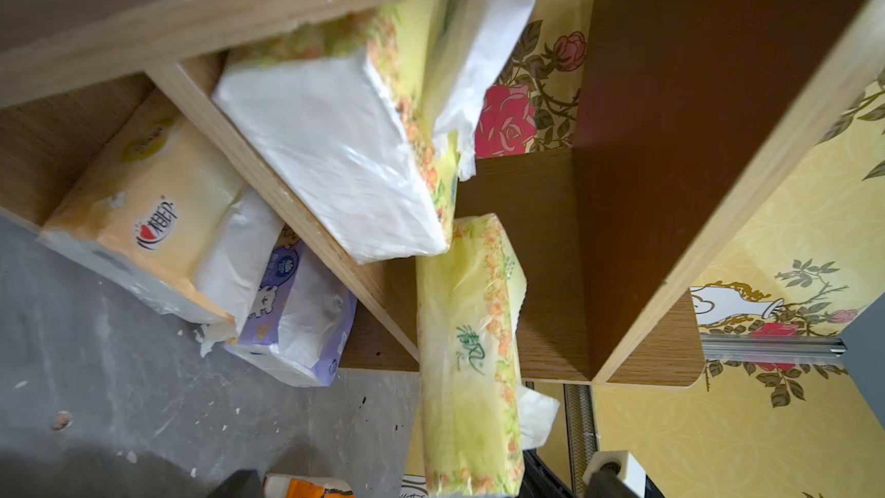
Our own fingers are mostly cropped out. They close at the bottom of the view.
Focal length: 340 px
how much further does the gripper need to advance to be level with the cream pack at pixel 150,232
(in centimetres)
11.2 cm
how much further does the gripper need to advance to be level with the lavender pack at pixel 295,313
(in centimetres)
16.5 cm
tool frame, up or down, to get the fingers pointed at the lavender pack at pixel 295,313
Down
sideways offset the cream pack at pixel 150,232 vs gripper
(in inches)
Left 5.5 in
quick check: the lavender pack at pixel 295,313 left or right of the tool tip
Left
